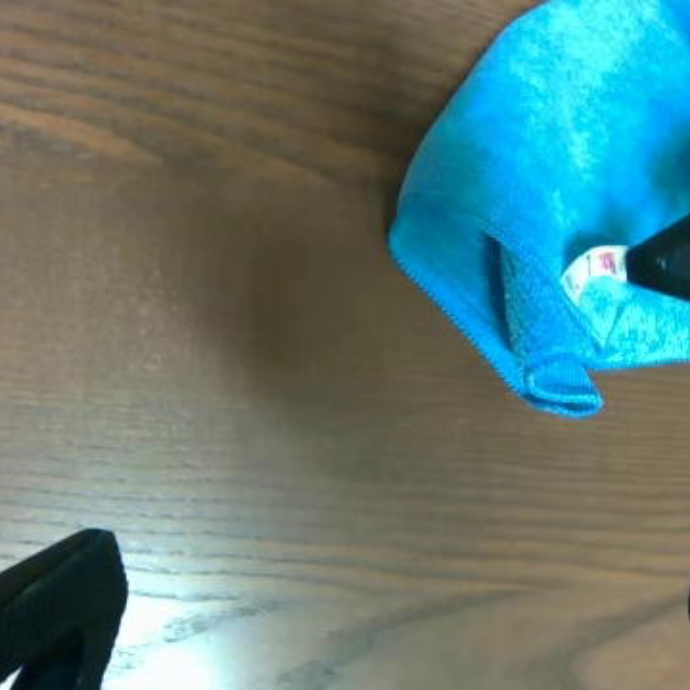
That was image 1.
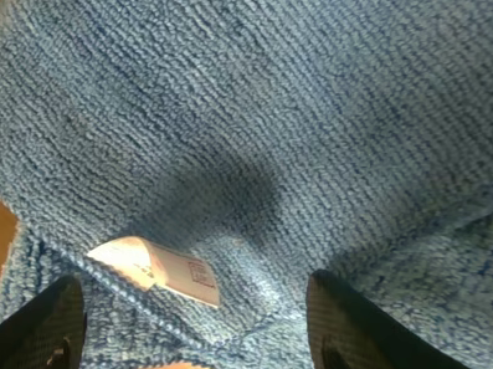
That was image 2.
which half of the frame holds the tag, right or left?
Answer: Left
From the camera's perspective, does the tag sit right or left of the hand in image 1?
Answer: Right
